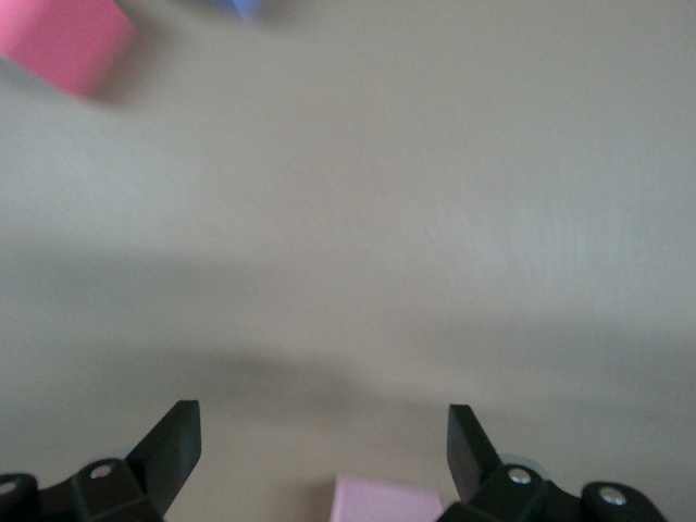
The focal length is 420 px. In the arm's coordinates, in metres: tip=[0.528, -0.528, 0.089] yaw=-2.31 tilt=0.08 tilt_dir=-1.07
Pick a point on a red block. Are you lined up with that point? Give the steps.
Red block: pixel (60, 44)
Going straight down, the gripper lands at: (331, 365)
Gap right in the image ~ -0.141 m
Gap up in the image ~ 0.183 m
Image right, in the arm's axes = (cos(yaw), sin(yaw)) = (cos(-2.31), sin(-2.31)) = (-0.674, -0.739)
Image up, in the arm's axes = (-sin(yaw), cos(yaw)) = (0.739, -0.674)
Move = gap right * image right + gap up * image up = -0.141 * (-0.674, -0.739) + 0.183 * (0.739, -0.674) = (0.230, -0.019) m
Goal = tip + move = (0.528, -0.528) + (0.230, -0.019) = (0.758, -0.547) m
Distance to move = sqrt(0.230**2 + (-0.019)**2) = 0.231 m
Lined up (within 0.02 m)? 0.231 >= 0.02, so no
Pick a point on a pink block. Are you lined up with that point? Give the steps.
Pink block: pixel (386, 502)
Going straight down, the gripper lands at: (331, 365)
Gap right in the image ~ 0.031 m
Gap up in the image ~ -0.081 m
Image right, in the arm's axes = (cos(yaw), sin(yaw)) = (cos(-2.31), sin(-2.31)) = (-0.674, -0.739)
Image up, in the arm's axes = (-sin(yaw), cos(yaw)) = (0.739, -0.674)
Move = gap right * image right + gap up * image up = 0.031 * (-0.674, -0.739) + (-0.081) * (0.739, -0.674) = (-0.081, 0.032) m
Goal = tip + move = (0.528, -0.528) + (-0.081, 0.032) = (0.447, -0.496) m
Distance to move = sqrt((-0.081)**2 + 0.032**2) = 0.087 m
Lined up (within 0.02 m)? 0.087 >= 0.02, so no
